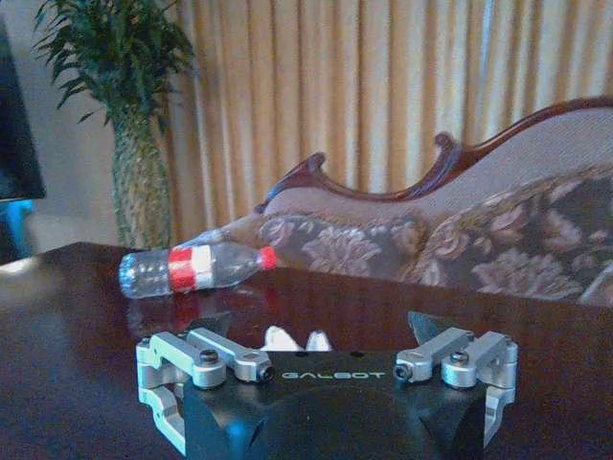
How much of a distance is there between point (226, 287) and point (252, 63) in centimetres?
213.4

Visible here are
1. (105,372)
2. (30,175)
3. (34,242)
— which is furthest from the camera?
(34,242)

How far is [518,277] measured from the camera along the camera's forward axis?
1.23 meters

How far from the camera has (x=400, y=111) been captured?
2.07 m

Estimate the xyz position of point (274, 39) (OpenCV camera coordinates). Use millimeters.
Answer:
(-169, -1157, 2237)

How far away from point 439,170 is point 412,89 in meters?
0.66

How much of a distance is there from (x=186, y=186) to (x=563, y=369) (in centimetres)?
271.6

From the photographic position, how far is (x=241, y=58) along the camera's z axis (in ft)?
7.69

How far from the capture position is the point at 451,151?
155.0 cm

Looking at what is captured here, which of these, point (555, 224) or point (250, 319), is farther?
point (555, 224)

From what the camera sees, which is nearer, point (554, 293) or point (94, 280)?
point (94, 280)

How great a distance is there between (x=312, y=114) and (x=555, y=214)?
145.5 centimetres

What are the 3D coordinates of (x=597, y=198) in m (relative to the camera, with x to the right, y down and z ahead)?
(0.909, -0.104, 1.146)

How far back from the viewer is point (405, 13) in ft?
6.32

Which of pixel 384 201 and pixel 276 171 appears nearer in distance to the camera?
pixel 384 201

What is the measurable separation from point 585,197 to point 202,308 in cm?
123.9

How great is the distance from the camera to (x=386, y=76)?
203.4 centimetres

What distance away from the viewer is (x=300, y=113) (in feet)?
7.53

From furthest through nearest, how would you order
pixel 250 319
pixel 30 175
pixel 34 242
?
1. pixel 34 242
2. pixel 30 175
3. pixel 250 319

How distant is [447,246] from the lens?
134.5cm

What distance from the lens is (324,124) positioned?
7.316 feet

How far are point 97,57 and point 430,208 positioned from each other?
67.15 inches

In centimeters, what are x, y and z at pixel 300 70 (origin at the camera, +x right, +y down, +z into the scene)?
(-1.4, -96.7, 222.7)
